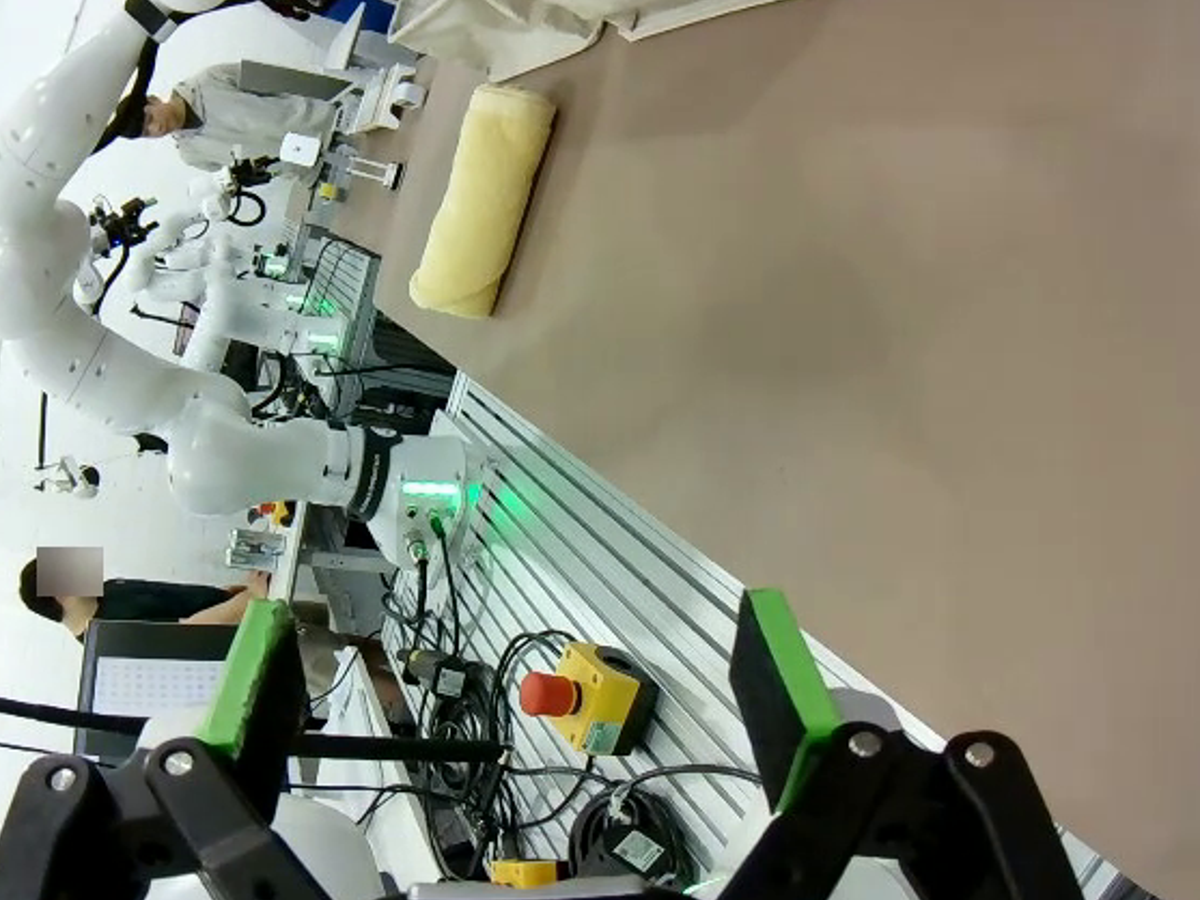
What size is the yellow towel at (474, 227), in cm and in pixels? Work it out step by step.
Actual size ≈ 20.6 cm
Opposite edges: (447, 310), (520, 90)
Size in the image = sqrt((520 - 447)^2 + (310 - 90)^2) = 232 px
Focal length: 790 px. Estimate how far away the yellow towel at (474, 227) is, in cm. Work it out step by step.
Distance from the camera = focal length * actual size / size in the image = 790 * 20.6 / 232 = 70.1 cm
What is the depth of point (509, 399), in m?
0.65
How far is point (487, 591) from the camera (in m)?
0.94
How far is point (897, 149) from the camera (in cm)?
32.3
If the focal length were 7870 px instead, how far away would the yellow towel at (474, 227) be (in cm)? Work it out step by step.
Distance from the camera = focal length * actual size / size in the image = 7870 * 20.6 / 232 = 698.8 cm
